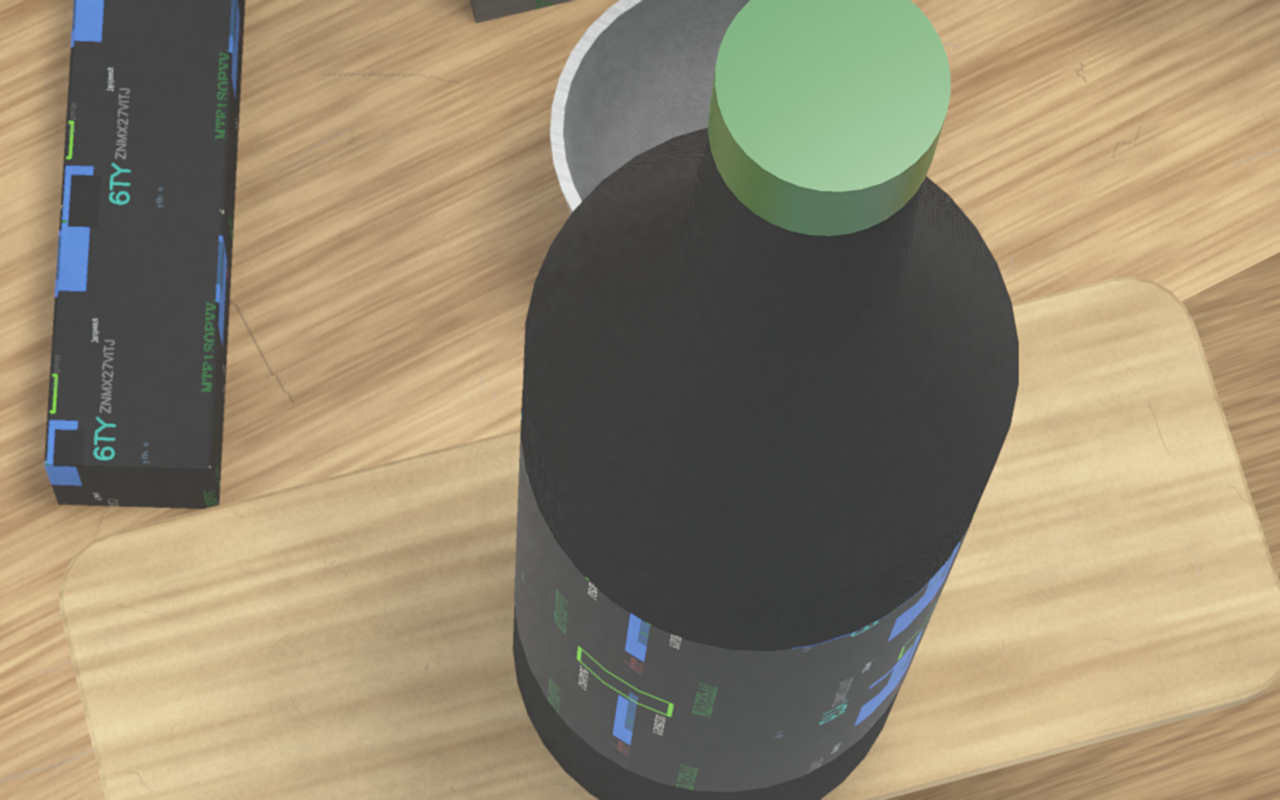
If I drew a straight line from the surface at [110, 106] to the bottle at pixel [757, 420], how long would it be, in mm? around 490 mm
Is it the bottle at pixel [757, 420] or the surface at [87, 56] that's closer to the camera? the bottle at pixel [757, 420]
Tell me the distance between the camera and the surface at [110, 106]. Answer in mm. around 1068 mm
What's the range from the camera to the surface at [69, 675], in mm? around 1065 mm
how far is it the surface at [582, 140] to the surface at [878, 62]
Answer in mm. around 506 mm
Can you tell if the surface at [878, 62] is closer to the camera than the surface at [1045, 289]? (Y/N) Y
